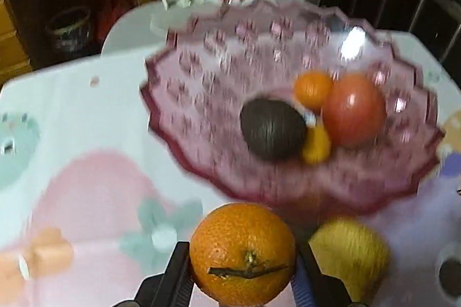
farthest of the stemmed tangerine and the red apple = red apple
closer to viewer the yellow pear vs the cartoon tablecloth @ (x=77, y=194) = yellow pear
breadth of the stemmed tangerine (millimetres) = 38
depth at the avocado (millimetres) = 243
